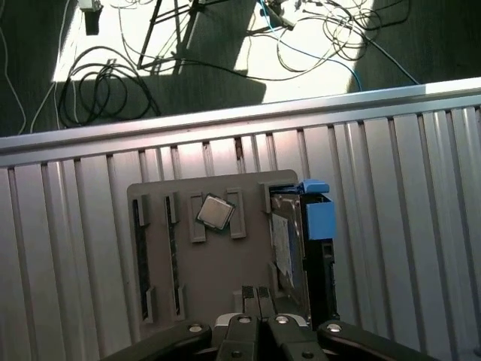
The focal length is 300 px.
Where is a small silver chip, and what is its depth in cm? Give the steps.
Location: (216, 212)
Endpoints: (202, 206), (229, 219)
Size in the image = √((229 − 202)² + (219 − 206)²) = 30 px
Physical size ≈ 3.5 cm
Depth = focal length × physical size / size in the image = 300 × 3.5 / 30 = 35.0 cm
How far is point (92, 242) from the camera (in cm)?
36.2
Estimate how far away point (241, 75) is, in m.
1.23
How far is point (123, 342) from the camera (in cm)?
35.9
